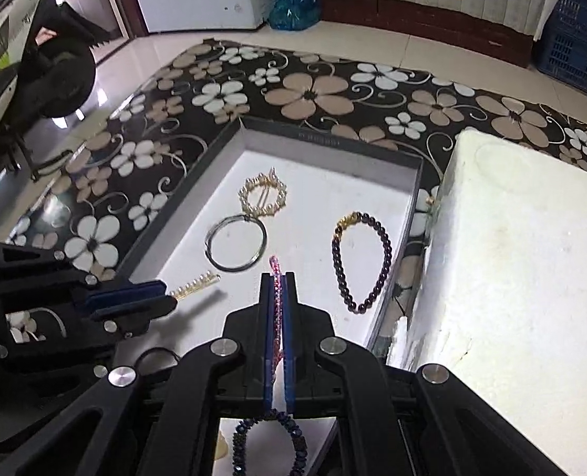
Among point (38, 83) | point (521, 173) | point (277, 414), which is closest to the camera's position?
point (521, 173)

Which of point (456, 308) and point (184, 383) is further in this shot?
point (456, 308)

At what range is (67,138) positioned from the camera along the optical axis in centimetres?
113.2

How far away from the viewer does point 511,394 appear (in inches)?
3.60

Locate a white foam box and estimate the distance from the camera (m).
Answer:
(542, 282), 0.112 m

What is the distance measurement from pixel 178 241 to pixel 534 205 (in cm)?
24.8

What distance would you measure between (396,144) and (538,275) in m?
0.21

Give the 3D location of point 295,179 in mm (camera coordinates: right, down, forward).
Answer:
(2, -50, 276)

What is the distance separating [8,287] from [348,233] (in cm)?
22.8

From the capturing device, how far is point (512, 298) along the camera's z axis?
11.2cm

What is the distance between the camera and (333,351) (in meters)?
0.08

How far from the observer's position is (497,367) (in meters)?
0.10

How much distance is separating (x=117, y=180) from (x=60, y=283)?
0.19m

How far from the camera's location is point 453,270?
4.81 inches

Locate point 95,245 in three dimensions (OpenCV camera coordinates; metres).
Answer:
(-0.183, 0.011, 0.261)

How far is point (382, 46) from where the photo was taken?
48.08 inches

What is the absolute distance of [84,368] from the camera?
118mm

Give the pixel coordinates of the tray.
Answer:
(410, 198)

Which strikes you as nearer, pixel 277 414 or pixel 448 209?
pixel 448 209
